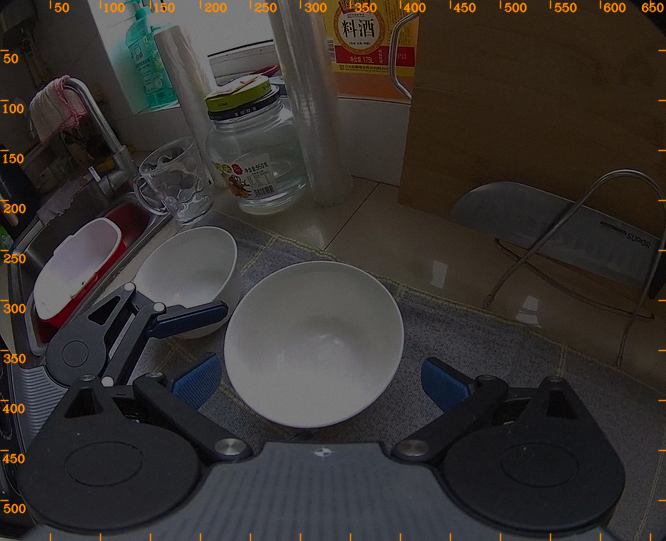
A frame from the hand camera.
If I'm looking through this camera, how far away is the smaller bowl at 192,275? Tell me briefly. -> Depth: 11.4 inches.
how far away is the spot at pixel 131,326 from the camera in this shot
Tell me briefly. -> About 6.2 inches.
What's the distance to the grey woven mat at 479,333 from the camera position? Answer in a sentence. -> The grey woven mat at 479,333 sits about 8.4 inches away.
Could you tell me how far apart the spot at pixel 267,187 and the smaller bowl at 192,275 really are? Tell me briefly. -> ~4.9 inches
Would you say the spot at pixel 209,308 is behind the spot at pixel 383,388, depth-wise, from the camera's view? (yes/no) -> yes
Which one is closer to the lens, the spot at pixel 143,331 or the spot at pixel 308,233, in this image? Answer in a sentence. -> The closer one is the spot at pixel 143,331.
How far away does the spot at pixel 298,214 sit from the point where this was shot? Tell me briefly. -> About 13.4 inches.
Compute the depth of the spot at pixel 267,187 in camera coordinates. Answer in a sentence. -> It's about 12.7 inches away.
